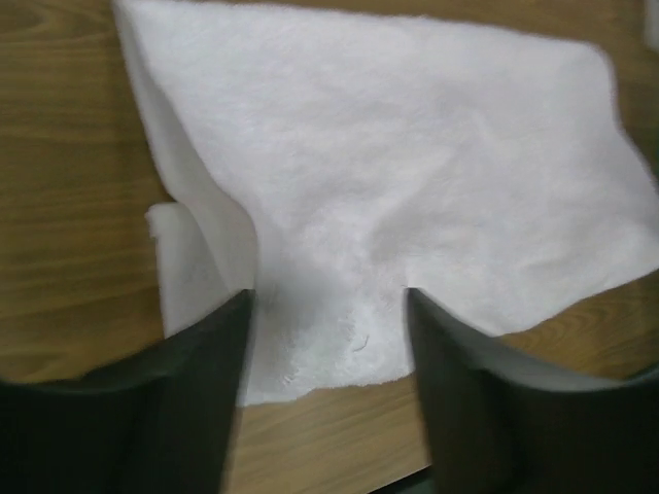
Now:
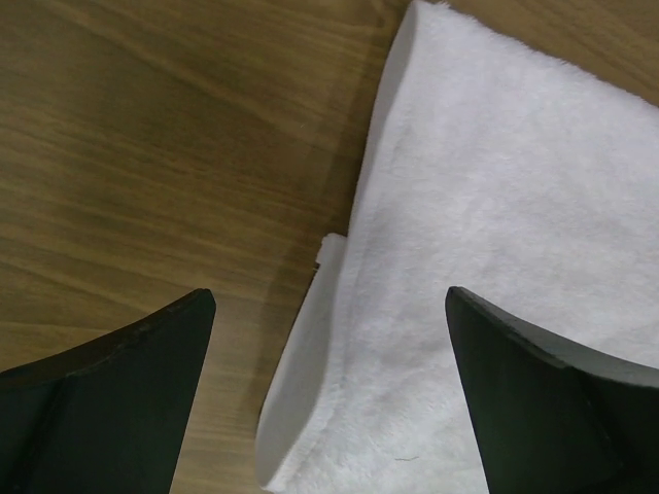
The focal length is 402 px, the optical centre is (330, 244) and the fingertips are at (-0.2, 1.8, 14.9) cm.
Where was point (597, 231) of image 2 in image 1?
[367, 113]
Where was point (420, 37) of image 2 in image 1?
[134, 21]
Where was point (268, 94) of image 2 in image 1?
[33, 115]
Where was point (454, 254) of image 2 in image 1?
[267, 165]
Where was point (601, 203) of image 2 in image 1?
[359, 93]
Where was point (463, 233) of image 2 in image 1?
[263, 148]
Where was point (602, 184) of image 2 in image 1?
[352, 79]
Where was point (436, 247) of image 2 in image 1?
[248, 163]
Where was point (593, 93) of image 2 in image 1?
[297, 16]
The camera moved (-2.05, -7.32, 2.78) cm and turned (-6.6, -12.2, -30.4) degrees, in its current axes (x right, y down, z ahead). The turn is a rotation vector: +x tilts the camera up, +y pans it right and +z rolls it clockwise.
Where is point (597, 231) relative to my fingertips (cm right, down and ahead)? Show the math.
Same point in image 1: (367, 113)
Lens distortion: small
With the camera's turn undone = (367, 113) rotated by (6.6, 12.2, 30.4) degrees = (538, 117)
Shift in y = 117 - 231 = -114 px
Pixels from centre = 117 - 244 = -127 px
Depth = (focal length * move down - pixels from centre * move ahead) / shift = (402 * (-7.32) - (-127) * 2.78) / (-114) = (-2942.64 - (-353.06)) / (-114) = -2589.58 / (-114) = 22.7 cm
Right of the camera ≈ 15.4 cm
Down from the camera ≈ -0.7 cm
From the fingertips = (right, down, depth) - fingertips = (15.4, -0.7, 22.7) - (-0.2, 1.8, 14.9) = (15.6, -2.5, 7.8) cm
Between the fingers? no
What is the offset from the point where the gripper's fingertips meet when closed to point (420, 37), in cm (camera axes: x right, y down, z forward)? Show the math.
Same point in image 1: (134, 21)
Lens distortion: small
With the camera's turn undone = (134, 21) rotated by (6.6, 12.2, 30.4) degrees = (368, -81)
Shift in y = -81 - 37 = -118 px
Pixels from centre = -81 - 244 = -325 px
Depth = (focal length * move down - pixels from centre * move ahead) / shift = (402 * (-7.32) - (-325) * 2.78) / (-118) = (-2942.64 - (-903.5)) / (-118) = -2039.14 / (-118) = 17.3 cm
Right of the camera = (x - centre x) * depth / focal length = (420 - 330) * 17.3 / 402 = 3.9 cm
Down from the camera = (y - centre y) * depth / focal length = (37 - 244) * 17.3 / 402 = -8.9 cm
From the fingertips = (right, down, depth) - fingertips = (3.9, -8.9, 17.3) - (-0.2, 1.8, 14.9) = (4.1, -10.7, 2.4) cm
Between the fingers? no
